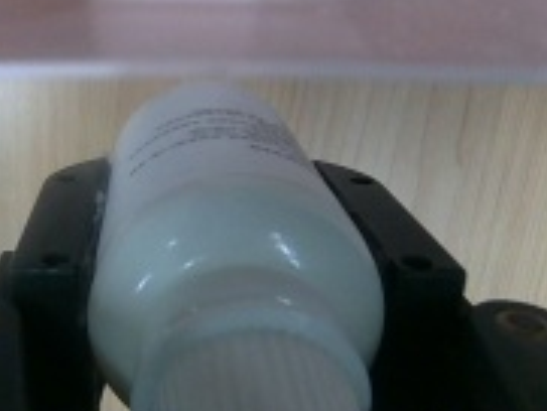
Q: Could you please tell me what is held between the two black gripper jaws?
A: A white bottle
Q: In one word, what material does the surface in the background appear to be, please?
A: Wood
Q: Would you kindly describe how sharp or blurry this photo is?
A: The photo is rather soft and blurry, so the small printed text can't be read.
Q: how far point 7,330 from the white bottle @ 228,279
A: 2.4cm
Q: Would you say point 542,237 is behind point 134,203, depth-wise, from the camera's view?
A: yes
